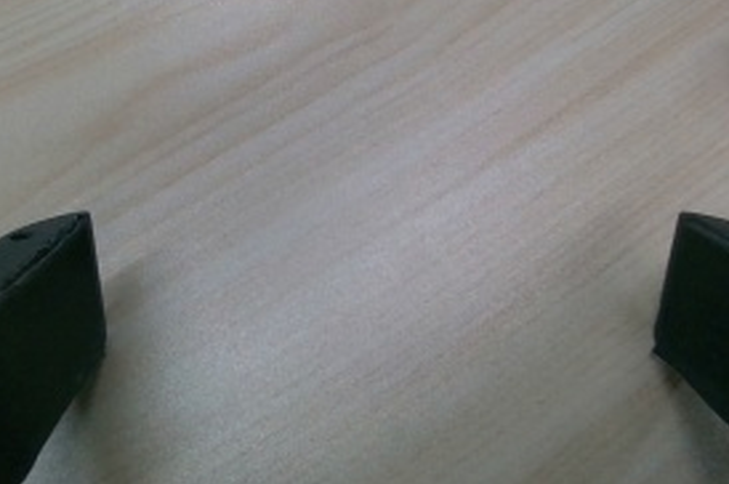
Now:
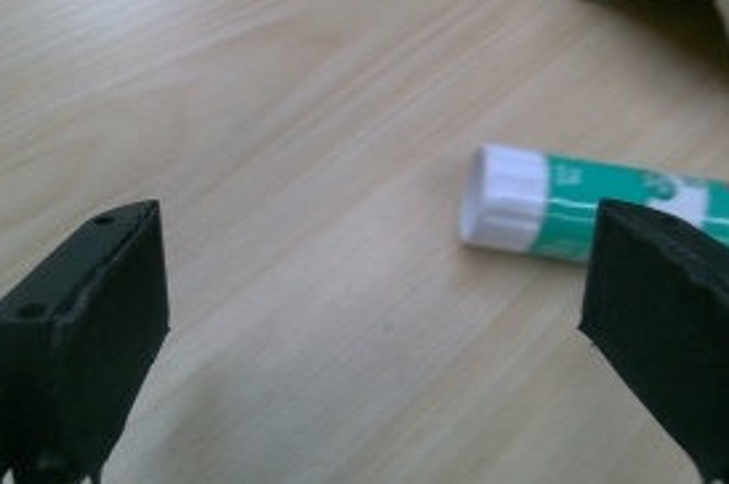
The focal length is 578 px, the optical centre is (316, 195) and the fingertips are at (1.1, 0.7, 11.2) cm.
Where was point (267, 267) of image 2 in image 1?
[536, 131]
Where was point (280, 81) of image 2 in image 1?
out of view
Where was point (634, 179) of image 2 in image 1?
out of view
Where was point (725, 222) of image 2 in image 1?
out of view
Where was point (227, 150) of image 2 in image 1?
out of view
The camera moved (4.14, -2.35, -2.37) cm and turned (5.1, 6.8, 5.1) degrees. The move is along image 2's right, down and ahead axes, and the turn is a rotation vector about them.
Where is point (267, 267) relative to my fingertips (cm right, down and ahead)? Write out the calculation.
Same point in image 1: (536, 131)
Lens distortion: small
Without the rotation = (536, 131) rotated by (-5.1, -6.8, -5.1) degrees = (455, 169)
Shift in x = 455 - 267 = 188 px
Pixels from centre = 455 - 316 = 139 px
Depth = (focal length * move right - pixels from centre * move ahead) / shift = (578 * 4.14 - 139 * (-2.37)) / 188 = (2392.92 - (-329.43)) / 188 = 2722.35 / 188 = 14.5 cm
Right of the camera = (x - centre x) * depth / focal length = (267 - 316) * 14.5 / 578 = -1.2 cm
Down from the camera = (y - centre y) * depth / focal length = (267 - 195) * 14.5 / 578 = 1.8 cm
Offset = (right, down, depth) - fingertips = (-1.2, 1.8, 14.5) - (1.1, 0.7, 11.2) = (-2.3, 1.1, 3.3) cm
Between the fingers? no
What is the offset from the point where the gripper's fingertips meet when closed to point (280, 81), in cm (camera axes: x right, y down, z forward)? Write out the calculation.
Same point in image 1: out of view, so can't triangulate
Depth ≈ 17.8 cm
Right of the camera = (x - centre x) * depth / focal length = (280 - 316) * 17.8 / 578 = -1.1 cm
Down from the camera = (y - centre y) * depth / focal length = (81 - 195) * 17.8 / 578 = -3.5 cm
Offset = (right, down, depth) - fingertips = (-1.1, -3.5, 17.8) - (1.1, 0.7, 11.2) = (-2.2, -4.2, 6.6) cm
Between the fingers? no
